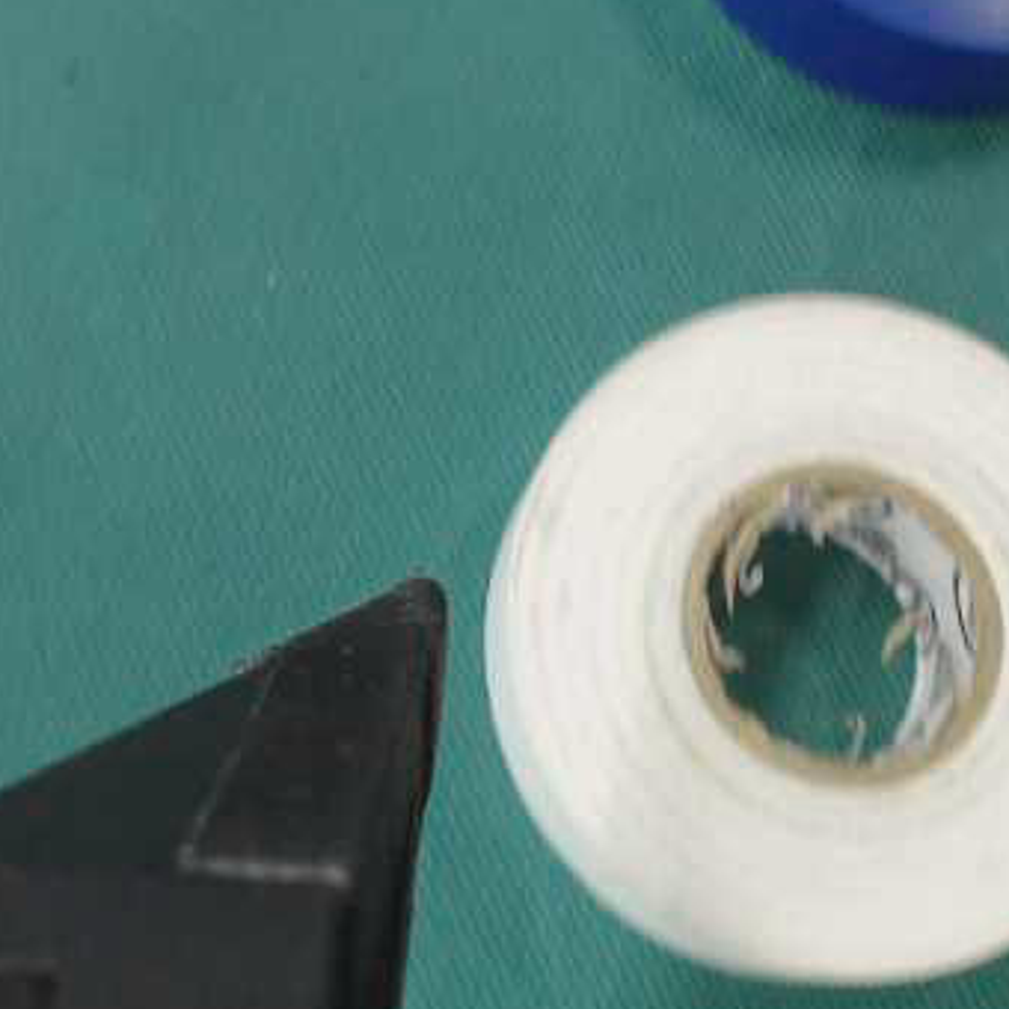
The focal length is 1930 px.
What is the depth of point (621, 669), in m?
0.21
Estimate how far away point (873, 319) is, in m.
0.23
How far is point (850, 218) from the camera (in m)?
0.25
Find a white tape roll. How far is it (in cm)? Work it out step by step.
Location: (865, 425)
Edge pixels: (792, 979), (840, 298)
Size in pixels = sqrt((840 - 792)^2 + (979 - 298)^2) = 683 px
Actual size: about 7.8 cm
Distance from the camera = focal length * actual size / size in pixels = 1930 * 7.8 / 683 = 22.0 cm
